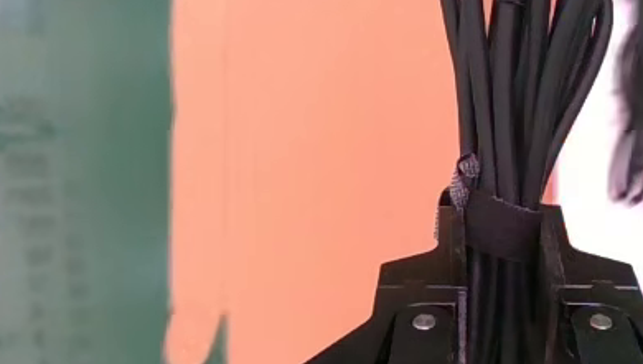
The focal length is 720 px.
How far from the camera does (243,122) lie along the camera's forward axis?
0.482 meters

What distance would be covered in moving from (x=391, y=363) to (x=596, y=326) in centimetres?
3.5

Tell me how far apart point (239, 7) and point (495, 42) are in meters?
0.357

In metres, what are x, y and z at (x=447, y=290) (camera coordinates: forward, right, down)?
(0.129, 0.023, 0.020)

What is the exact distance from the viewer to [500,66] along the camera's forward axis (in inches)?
5.63

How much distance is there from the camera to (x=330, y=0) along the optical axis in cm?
40.5

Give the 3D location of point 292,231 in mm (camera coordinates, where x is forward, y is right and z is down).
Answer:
(448, -16, 31)

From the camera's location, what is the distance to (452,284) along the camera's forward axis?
0.428 feet

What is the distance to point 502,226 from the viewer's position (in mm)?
145

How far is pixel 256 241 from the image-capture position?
48.2 centimetres

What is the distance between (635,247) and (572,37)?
0.500ft

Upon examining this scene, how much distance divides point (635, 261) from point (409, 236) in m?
0.124

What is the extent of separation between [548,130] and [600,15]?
0.029m

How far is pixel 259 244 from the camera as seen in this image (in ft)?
1.572

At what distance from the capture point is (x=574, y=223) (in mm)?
285

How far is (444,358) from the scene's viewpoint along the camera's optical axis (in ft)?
0.353

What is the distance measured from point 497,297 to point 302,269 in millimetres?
297

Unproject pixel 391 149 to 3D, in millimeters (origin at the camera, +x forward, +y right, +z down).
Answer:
(368, 37, -17)
